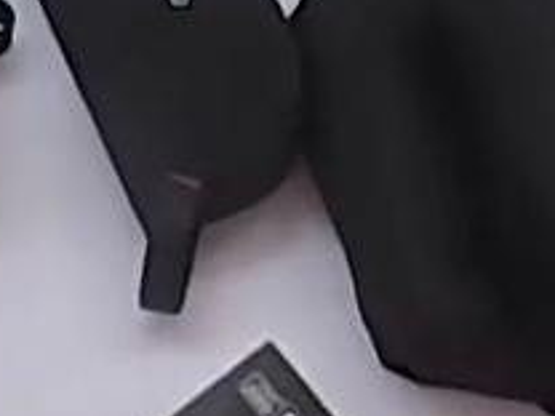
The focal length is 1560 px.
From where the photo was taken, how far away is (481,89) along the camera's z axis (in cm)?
60.8

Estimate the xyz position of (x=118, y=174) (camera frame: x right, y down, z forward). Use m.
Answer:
(-0.065, -0.014, 0.634)

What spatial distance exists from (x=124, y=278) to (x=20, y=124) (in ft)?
0.270

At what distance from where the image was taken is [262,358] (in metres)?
0.318

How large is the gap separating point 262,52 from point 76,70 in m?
0.082

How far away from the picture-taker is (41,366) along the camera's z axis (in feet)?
1.983

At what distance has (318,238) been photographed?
2.079ft

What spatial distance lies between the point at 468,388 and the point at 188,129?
0.149 m

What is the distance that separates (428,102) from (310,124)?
0.045 m

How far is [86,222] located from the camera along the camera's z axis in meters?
0.630

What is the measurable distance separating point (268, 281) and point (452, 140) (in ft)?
0.302

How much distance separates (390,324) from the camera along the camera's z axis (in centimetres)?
60.7

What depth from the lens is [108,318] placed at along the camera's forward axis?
615 mm

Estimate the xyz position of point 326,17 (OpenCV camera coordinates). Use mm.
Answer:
(20, -76, 624)

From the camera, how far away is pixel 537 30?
2.061ft

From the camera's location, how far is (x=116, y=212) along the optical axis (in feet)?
2.072

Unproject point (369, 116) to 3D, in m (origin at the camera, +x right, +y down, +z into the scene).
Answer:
(0.035, -0.035, 0.604)

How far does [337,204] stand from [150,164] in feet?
0.258
